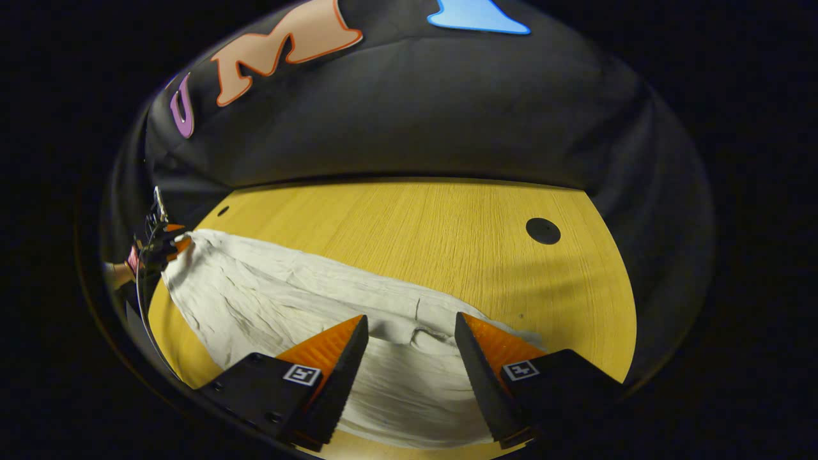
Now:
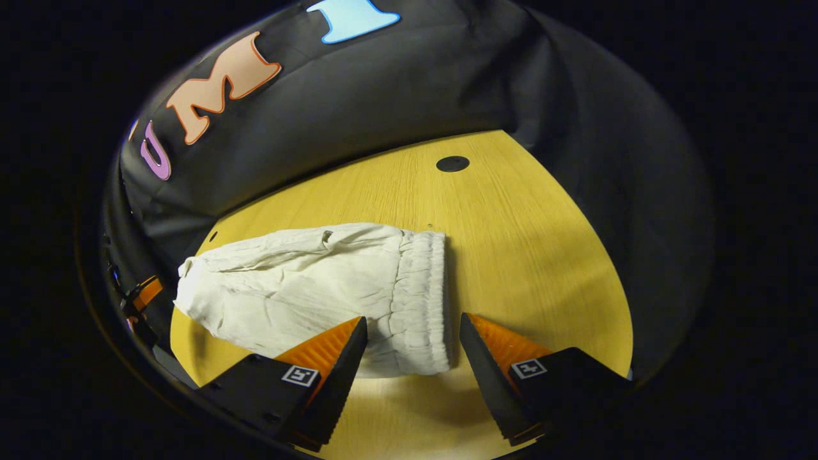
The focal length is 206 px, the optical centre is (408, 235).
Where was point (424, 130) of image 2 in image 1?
[514, 170]
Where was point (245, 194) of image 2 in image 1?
[269, 176]
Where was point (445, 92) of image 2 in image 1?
[555, 135]
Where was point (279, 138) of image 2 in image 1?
[335, 124]
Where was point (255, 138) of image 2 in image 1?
[303, 114]
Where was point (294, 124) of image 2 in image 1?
[362, 112]
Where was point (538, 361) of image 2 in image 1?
on the gripper
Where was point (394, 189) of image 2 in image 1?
[478, 245]
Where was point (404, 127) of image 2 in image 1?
[496, 159]
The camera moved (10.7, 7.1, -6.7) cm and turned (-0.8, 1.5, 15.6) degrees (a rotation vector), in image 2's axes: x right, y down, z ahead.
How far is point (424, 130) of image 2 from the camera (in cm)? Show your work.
Same point in image 1: (514, 170)
Lens distortion: too large to triangulate
Depth ~ 38.9 cm
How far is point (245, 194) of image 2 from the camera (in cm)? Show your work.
Same point in image 1: (269, 176)
Lens distortion: too large to triangulate
Depth ~ 47.8 cm
